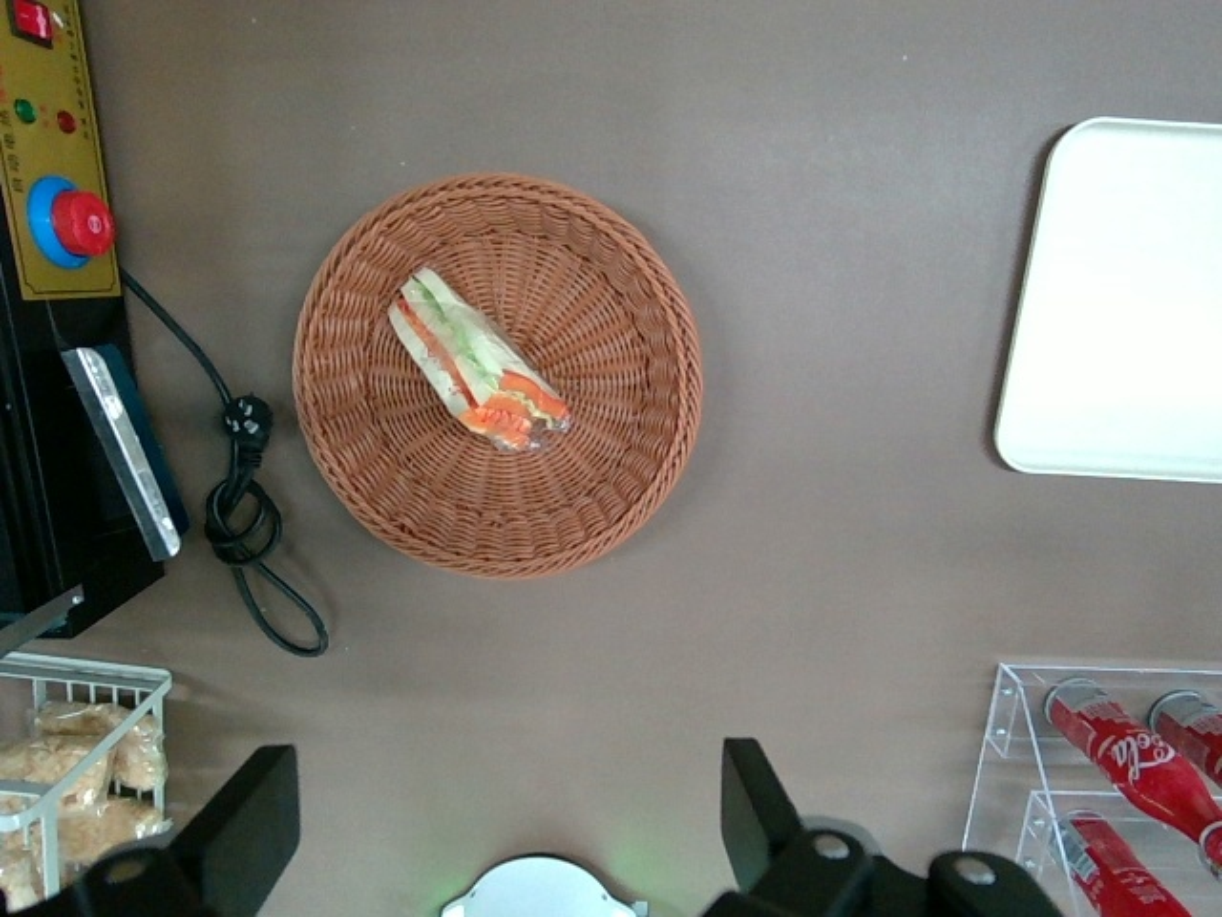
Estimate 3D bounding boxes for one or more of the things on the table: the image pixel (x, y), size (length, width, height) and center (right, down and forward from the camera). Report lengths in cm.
black power cord: [247, 421], [31.5, 8.2, 4.5], [-28.8, 0.8, 57.8] cm

